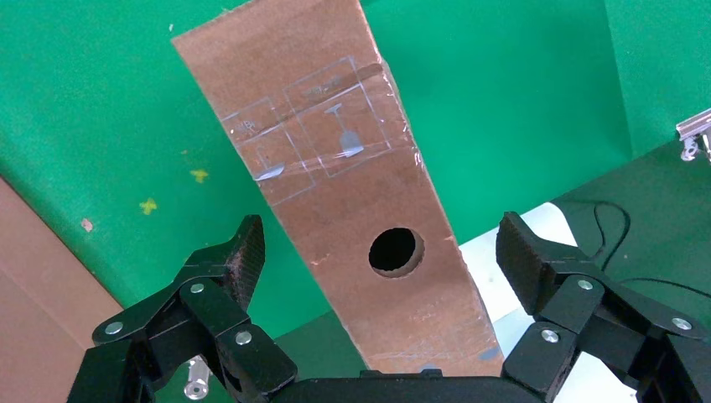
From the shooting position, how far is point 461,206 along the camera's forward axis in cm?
40.8

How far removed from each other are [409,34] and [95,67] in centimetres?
26.7

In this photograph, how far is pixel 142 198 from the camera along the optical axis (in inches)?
13.54

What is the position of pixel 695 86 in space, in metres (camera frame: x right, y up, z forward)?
(0.363, 0.128, 0.388)

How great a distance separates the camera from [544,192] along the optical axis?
0.419 metres

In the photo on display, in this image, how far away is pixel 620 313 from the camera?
0.332 feet

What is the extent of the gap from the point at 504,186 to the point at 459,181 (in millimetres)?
56

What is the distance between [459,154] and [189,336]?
332 millimetres

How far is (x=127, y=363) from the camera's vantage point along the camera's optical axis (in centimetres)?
8.2

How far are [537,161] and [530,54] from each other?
0.114 meters

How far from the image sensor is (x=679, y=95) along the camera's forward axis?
0.390 metres

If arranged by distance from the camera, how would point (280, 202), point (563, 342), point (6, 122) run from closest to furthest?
point (563, 342), point (280, 202), point (6, 122)

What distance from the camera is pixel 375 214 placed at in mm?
132

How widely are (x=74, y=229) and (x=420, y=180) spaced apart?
364 millimetres

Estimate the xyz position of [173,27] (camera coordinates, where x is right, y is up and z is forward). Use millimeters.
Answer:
(-148, 145, 293)

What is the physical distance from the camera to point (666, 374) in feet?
0.282

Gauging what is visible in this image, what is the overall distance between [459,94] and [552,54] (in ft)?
0.324

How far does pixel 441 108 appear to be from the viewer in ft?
1.178

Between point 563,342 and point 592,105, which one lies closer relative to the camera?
point 563,342

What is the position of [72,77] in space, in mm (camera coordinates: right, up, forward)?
(-233, 105, 296)

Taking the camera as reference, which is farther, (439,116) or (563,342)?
(439,116)

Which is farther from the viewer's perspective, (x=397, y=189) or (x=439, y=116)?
(x=439, y=116)

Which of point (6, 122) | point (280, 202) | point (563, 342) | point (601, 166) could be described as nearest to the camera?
point (563, 342)
